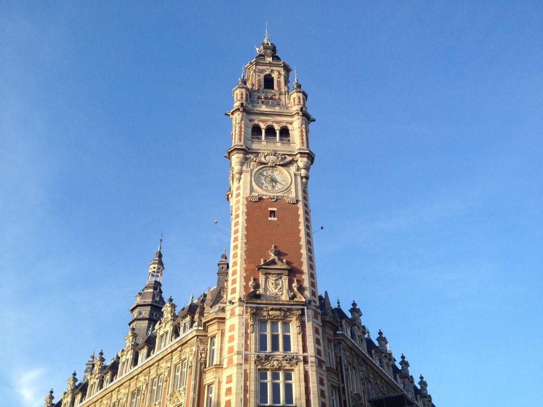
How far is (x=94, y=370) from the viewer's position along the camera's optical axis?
71375mm

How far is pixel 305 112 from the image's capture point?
2479 inches

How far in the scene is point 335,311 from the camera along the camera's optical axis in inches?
2301

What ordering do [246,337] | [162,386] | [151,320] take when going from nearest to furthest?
1. [246,337]
2. [162,386]
3. [151,320]

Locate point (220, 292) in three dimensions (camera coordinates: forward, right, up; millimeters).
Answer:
(57594, -5256, -9123)

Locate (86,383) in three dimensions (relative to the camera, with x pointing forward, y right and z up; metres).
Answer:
(77.88, -25.74, -25.00)

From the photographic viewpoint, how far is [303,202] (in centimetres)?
5497

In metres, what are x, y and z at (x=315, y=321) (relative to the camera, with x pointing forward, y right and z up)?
(46.47, 3.63, -9.78)

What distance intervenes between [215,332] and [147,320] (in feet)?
107

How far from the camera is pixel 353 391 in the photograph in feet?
175

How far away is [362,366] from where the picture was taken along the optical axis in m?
59.0

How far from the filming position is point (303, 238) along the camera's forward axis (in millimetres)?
51844

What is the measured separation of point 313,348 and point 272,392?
480cm

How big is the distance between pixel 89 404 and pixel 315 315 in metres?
36.3

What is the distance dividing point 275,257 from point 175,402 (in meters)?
15.3

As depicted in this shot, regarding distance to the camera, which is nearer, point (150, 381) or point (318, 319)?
point (318, 319)

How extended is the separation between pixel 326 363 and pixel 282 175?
63.5ft

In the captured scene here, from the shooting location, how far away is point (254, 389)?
41531 mm

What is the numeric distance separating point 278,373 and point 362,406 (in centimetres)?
1542

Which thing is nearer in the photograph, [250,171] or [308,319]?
[308,319]

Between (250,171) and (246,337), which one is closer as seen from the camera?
(246,337)

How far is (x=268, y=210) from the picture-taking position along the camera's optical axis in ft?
176

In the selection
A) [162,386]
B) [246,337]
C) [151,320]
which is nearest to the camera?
[246,337]
